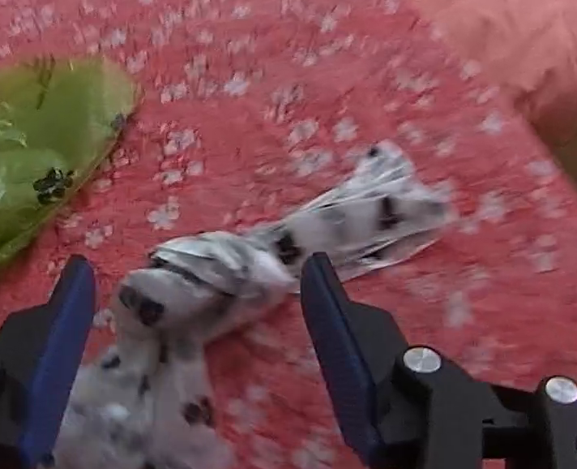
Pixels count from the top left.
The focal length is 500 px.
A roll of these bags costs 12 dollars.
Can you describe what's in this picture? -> A knotted white plastic bag with dark prints lies on a red floral cloth between the black gripper fingers, with part of a green bag off to the left.
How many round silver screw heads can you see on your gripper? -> Two screw heads
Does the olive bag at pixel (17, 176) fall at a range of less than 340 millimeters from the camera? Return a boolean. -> True
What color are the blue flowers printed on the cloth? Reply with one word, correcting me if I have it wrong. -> White
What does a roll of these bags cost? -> A roll costs 12 dollars.
